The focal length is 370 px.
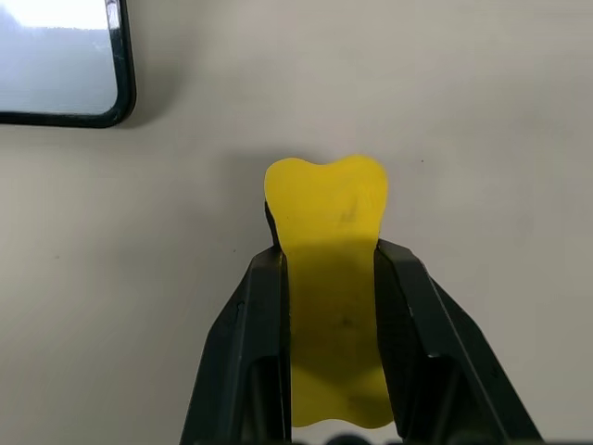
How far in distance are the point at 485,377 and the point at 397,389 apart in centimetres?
1.9

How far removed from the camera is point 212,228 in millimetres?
108

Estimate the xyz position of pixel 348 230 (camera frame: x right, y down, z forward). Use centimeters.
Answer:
(1.4, 0.2, 8.9)

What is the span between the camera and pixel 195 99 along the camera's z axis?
10.7 cm

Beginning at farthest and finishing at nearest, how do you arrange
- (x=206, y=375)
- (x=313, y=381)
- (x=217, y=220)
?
(x=217, y=220), (x=313, y=381), (x=206, y=375)

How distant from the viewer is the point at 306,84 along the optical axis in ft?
0.364

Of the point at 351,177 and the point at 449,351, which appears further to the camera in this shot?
the point at 351,177

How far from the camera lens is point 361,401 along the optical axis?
0.087m

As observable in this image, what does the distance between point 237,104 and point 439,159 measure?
2.57 inches

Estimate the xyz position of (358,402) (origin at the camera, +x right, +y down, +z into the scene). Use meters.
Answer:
(0.016, 0.043, 0.087)

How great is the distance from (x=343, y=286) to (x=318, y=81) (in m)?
0.063

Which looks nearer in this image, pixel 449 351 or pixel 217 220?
pixel 449 351

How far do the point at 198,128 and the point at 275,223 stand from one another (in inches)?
1.63

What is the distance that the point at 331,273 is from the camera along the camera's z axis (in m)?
0.088

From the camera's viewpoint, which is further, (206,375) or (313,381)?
(313,381)

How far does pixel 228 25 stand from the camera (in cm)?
10.6

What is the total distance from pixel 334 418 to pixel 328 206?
0.051m

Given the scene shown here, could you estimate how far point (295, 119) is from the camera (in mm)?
111

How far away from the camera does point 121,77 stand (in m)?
0.096

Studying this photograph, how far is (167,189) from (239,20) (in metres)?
0.054

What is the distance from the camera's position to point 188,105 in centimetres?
10.7

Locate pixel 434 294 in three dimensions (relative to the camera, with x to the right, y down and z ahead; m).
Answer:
(0.027, 0.014, 0.070)

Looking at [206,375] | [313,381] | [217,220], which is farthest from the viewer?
[217,220]
